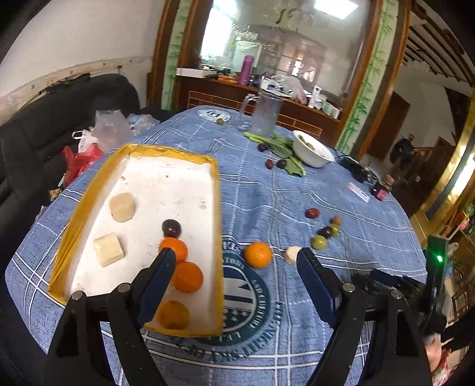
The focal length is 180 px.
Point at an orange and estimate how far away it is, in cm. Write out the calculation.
Position in the image: (258, 254)
Opposite edges: (248, 245), (268, 265)
Apparent span = √((268 - 248)² + (265 - 245)²) = 28 px
True span ≈ 3.6 cm
Depth = focal length · true span / apparent span = 180 · 3.6 / 28 = 23.1 cm
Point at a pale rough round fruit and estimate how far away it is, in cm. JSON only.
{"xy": [291, 252], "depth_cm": 24.7}
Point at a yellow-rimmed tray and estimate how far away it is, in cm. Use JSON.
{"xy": [170, 183], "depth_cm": 31.3}
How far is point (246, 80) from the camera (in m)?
1.037
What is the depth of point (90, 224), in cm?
19.6
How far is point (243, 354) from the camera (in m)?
0.142
